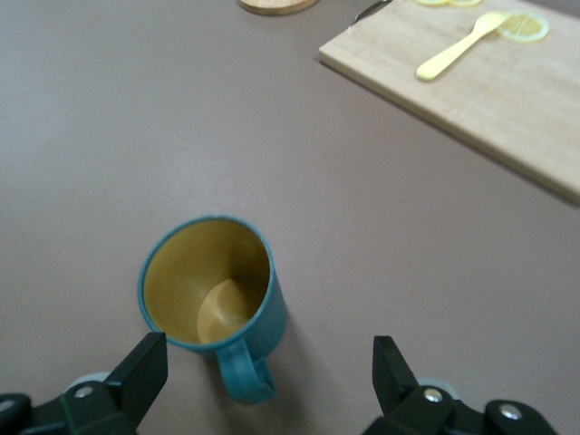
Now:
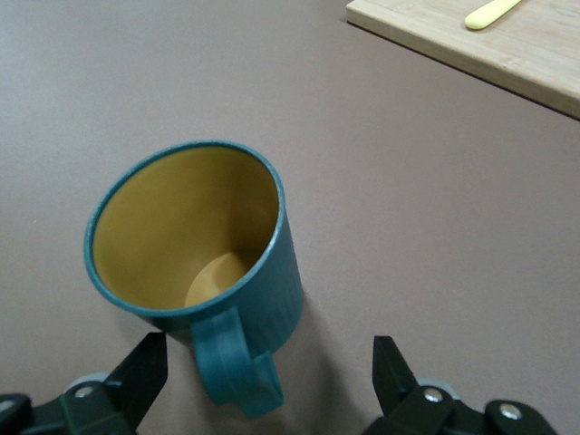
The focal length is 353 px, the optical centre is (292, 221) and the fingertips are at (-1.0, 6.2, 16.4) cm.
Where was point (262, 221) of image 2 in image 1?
[252, 252]
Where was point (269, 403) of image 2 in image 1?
[266, 395]
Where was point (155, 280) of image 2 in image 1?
[177, 310]
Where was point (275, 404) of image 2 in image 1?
[269, 395]
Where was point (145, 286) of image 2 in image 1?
[174, 317]
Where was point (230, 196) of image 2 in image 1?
[229, 243]
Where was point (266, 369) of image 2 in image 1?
[263, 372]
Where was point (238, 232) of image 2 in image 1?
[235, 262]
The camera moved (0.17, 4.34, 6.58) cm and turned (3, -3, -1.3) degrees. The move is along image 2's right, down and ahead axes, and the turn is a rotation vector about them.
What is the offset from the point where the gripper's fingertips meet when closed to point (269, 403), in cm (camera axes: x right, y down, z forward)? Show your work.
Match in image 1: (266, 395)
Lens distortion: small
With the camera's turn undone = (266, 395) rotated by (-3, 3, 1.3) degrees = (280, 418)
Disparity in y = 418 - 403 = 15 px
Pixels from centre = 418 - 221 = 197 px
Depth = (focal length * move down - pixels from centre * move ahead) / disparity = (353 * 4.34 - 197 * 6.58) / 15 = (1532.02 - 1296.26) / 15 = 235.76 / 15 = 15.7 cm
Right of the camera = (x - centre x) * depth / focal length = (269 - 292) * 15.7 / 353 = -1.0 cm
Down from the camera = (y - centre y) * depth / focal length = (403 - 221) * 15.7 / 353 = 8.1 cm
Offset = (right, down, depth) - fingertips = (-1.0, 8.1, 15.7) - (-1.0, 6.2, 16.4) = (0.0, 1.9, -0.7) cm
Would the fingertips close on that exact spot? maybe
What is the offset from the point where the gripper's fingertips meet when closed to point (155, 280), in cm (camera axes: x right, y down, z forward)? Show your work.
Match in image 1: (177, 310)
Lens distortion: small
With the camera's turn undone = (177, 310) rotated by (-3, 3, 1.3) degrees = (193, 326)
Disparity in y = 326 - 280 = 46 px
Pixels from centre = 326 - 221 = 105 px
Depth = (focal length * move down - pixels from centre * move ahead) / disparity = (353 * 4.34 - 105 * 6.58) / 46 = (1532.02 - 690.9) / 46 = 841.12 / 46 = 18.3 cm
Right of the camera = (x - centre x) * depth / focal length = (155 - 292) * 18.3 / 353 = -7.1 cm
Down from the camera = (y - centre y) * depth / focal length = (280 - 221) * 18.3 / 353 = 3.1 cm
Offset = (right, down, depth) - fingertips = (-7.1, 3.1, 18.3) - (-1.0, 6.2, 16.4) = (-6.1, -3.1, 1.9) cm
Would the fingertips close on that exact spot? no
